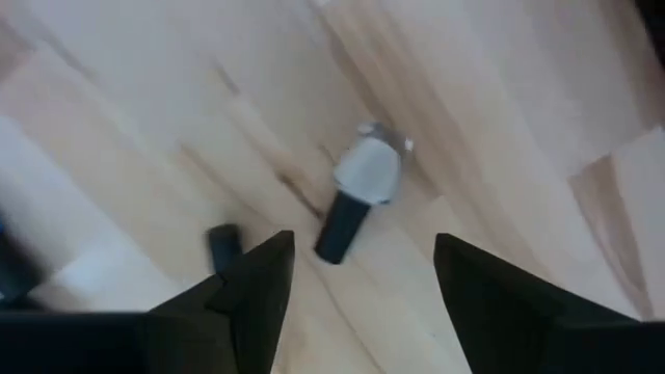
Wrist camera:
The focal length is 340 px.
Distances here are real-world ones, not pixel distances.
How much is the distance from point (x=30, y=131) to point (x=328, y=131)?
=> Best guess: 5.2 inches.
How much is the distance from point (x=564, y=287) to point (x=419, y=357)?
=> Best guess: 3.2 inches.
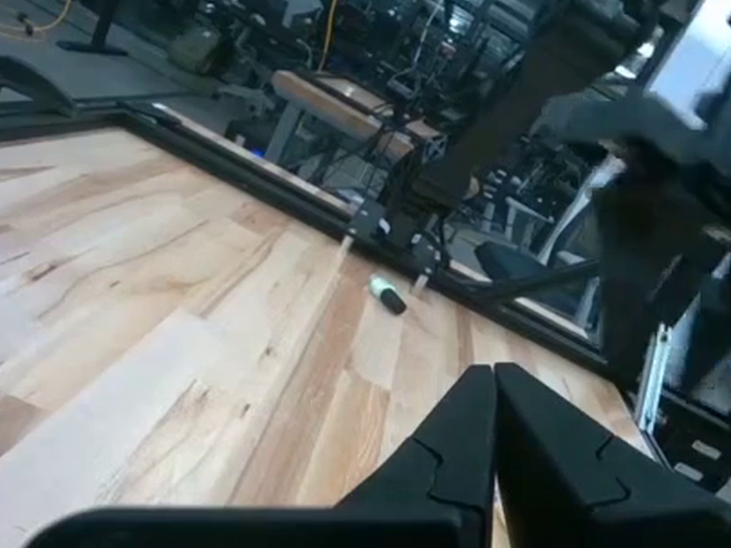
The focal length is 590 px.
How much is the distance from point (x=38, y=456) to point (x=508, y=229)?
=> Best guess: 103.9 inches.
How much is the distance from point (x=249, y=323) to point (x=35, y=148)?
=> Best guess: 11.1 inches.
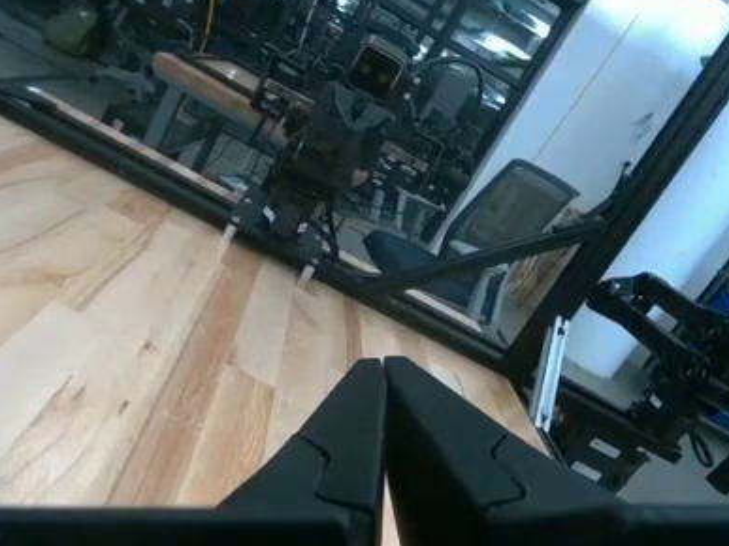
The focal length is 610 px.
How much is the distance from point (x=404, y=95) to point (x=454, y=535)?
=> Best guess: 22.9 inches.
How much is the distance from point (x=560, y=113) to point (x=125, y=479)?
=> Best guess: 153.8 inches.
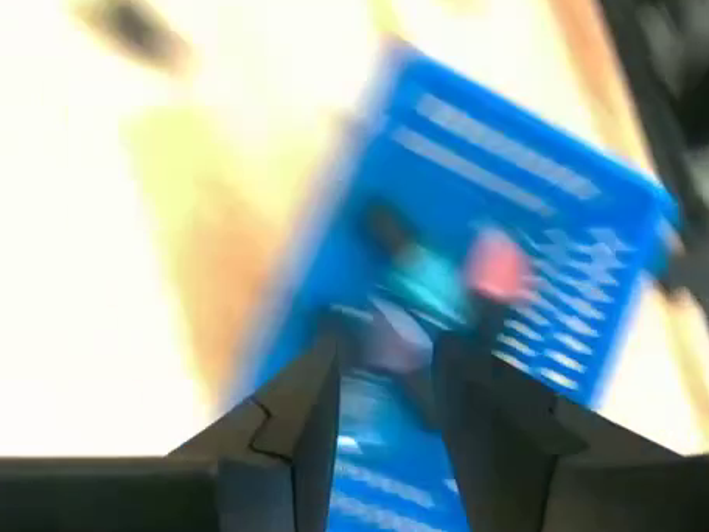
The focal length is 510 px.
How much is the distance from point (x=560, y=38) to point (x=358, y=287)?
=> Best guess: 6.4 inches.
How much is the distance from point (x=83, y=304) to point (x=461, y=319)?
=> Best guess: 6.2 inches.
